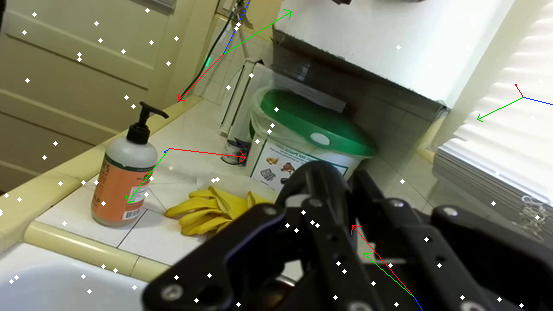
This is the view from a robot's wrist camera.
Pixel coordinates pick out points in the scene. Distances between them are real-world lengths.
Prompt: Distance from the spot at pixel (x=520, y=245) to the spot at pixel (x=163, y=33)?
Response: roughly 155.7 centimetres

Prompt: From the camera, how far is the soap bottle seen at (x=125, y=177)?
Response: roughly 42.2 centimetres

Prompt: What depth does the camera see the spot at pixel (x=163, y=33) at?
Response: roughly 141.8 centimetres

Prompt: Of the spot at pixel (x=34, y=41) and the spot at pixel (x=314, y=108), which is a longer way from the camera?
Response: the spot at pixel (x=34, y=41)

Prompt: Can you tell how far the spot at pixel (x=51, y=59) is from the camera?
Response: roughly 145.2 centimetres

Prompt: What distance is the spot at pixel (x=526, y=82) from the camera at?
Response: roughly 37.8 centimetres

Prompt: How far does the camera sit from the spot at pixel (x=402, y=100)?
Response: roughly 68.6 centimetres

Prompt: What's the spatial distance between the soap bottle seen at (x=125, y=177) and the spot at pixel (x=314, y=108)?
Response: roughly 42.8 centimetres

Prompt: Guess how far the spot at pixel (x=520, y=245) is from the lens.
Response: roughly 10.0 centimetres

